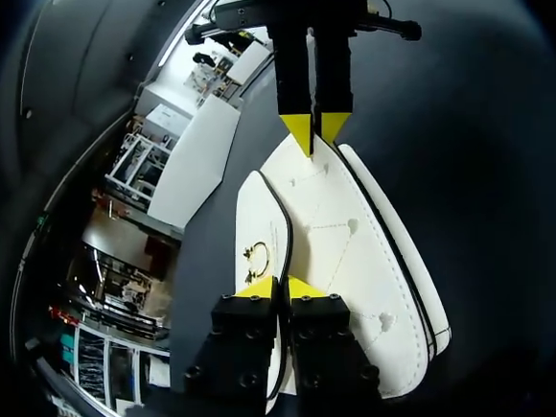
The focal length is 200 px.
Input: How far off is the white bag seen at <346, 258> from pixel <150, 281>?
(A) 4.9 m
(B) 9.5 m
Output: A
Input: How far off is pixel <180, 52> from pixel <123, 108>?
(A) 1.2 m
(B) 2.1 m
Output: B
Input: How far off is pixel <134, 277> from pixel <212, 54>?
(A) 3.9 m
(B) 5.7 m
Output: B
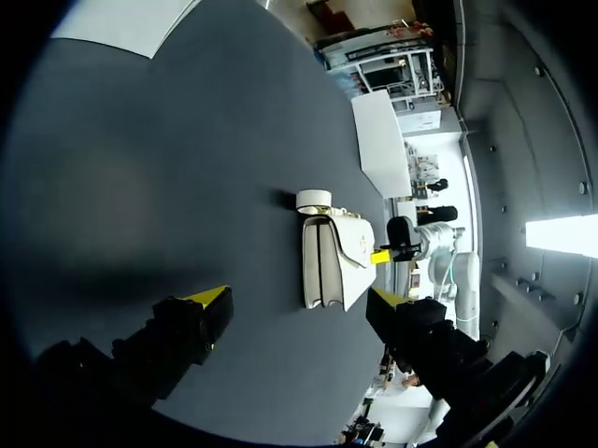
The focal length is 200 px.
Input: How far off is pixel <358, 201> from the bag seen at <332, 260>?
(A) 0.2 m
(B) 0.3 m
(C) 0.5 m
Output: B
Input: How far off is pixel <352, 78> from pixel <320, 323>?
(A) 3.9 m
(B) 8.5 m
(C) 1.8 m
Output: A
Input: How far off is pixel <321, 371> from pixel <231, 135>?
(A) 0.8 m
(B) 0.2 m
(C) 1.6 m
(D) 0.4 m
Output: D
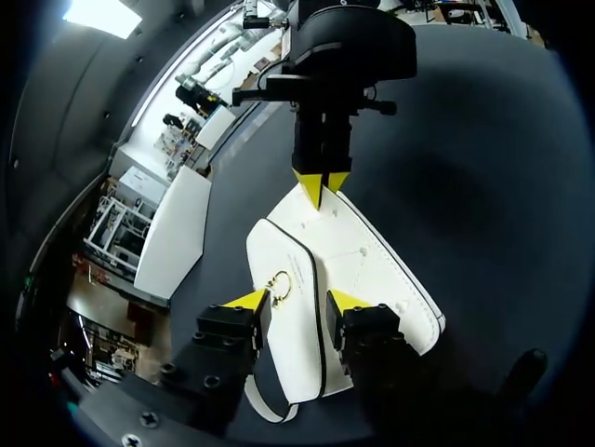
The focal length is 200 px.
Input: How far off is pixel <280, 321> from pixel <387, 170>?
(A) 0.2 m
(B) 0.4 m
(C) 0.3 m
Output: A
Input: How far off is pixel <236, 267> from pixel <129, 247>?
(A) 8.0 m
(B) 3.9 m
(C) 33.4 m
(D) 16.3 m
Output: B
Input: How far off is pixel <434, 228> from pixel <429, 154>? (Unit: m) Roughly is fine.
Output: 0.1 m
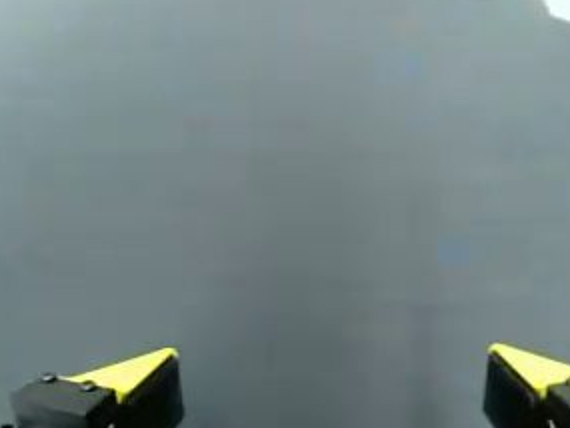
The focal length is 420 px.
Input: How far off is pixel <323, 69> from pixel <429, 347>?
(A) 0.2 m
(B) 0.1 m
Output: A
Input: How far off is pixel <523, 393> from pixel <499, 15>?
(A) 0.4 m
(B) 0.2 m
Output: A
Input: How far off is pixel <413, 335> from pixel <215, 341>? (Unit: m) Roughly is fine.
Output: 0.1 m
